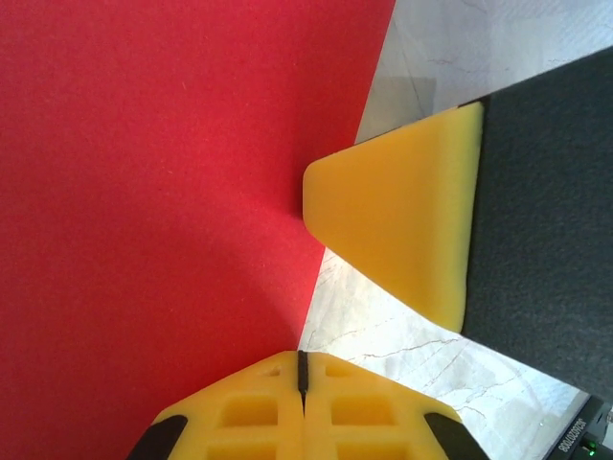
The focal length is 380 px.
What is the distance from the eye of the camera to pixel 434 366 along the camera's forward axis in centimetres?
14.2

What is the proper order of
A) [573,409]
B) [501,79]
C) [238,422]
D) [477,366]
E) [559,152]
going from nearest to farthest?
[559,152], [238,422], [501,79], [477,366], [573,409]

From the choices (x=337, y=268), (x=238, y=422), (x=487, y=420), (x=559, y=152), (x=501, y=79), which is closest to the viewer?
(x=559, y=152)

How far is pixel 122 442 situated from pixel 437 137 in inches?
3.02

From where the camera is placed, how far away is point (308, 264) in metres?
0.09

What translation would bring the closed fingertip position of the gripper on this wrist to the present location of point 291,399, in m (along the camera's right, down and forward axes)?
(-0.003, -0.005, -0.025)

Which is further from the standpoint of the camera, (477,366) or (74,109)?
(477,366)

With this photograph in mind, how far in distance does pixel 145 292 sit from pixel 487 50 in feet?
0.40

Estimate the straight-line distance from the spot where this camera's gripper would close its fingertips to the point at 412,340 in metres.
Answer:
0.05

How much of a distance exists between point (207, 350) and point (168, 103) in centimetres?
4.8

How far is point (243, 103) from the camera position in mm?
71

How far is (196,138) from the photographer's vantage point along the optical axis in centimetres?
6.6

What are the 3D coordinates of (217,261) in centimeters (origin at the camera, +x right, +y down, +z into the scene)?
(-1.6, 0.6, 7.4)

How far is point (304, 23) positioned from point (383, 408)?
3.02 inches

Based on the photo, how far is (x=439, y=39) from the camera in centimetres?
10.4

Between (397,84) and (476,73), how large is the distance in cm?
4.0

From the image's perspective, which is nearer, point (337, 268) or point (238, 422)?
point (238, 422)

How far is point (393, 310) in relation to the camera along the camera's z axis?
0.383 feet

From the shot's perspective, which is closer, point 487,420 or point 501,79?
point 501,79

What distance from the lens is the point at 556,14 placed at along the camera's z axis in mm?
143

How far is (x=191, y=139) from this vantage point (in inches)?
2.59

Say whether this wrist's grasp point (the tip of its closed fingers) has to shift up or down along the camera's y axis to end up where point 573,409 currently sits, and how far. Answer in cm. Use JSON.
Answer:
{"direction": "down", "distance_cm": 11.3}

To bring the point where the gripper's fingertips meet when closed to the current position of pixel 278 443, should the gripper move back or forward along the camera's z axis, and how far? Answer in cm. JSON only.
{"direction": "back", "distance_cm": 3.7}

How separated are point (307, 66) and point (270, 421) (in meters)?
0.07

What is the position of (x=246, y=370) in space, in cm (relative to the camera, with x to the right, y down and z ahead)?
(-1.1, 2.9, 7.9)

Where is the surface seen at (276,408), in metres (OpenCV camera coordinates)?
(-0.005, 0.033, 0.069)

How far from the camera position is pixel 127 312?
0.07m
